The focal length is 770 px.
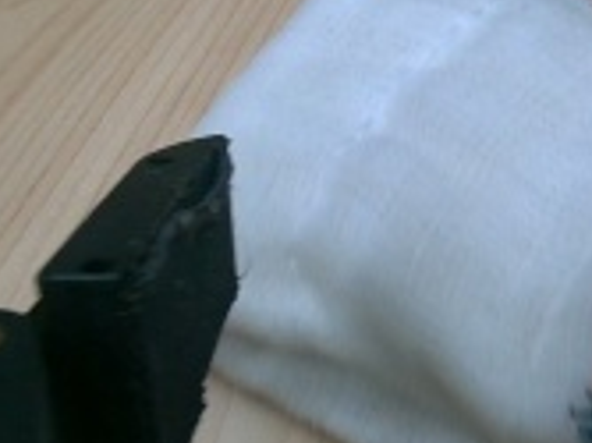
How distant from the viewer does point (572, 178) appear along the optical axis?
128 mm

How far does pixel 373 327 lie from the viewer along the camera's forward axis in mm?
130

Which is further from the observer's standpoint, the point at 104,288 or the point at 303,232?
the point at 303,232

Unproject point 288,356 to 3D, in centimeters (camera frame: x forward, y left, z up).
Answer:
(14.3, 0.1, -2.5)

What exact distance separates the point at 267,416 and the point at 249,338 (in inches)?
0.67

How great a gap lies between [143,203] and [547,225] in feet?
0.229

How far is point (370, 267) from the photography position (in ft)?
0.427

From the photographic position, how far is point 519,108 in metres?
0.138

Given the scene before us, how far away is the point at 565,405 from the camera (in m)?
0.115

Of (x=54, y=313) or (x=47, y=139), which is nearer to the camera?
(x=54, y=313)

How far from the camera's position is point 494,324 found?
12.1 centimetres

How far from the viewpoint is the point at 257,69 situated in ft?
0.521

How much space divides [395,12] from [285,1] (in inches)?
2.18

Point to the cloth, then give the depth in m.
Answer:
[568,196], 0.127 m

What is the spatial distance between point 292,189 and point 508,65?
0.048 metres

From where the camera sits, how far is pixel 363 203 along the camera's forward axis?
136mm

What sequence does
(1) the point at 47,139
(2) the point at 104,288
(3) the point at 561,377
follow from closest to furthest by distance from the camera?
(2) the point at 104,288 < (3) the point at 561,377 < (1) the point at 47,139

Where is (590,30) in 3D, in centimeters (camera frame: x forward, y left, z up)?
(14.9, -6.0, 3.9)
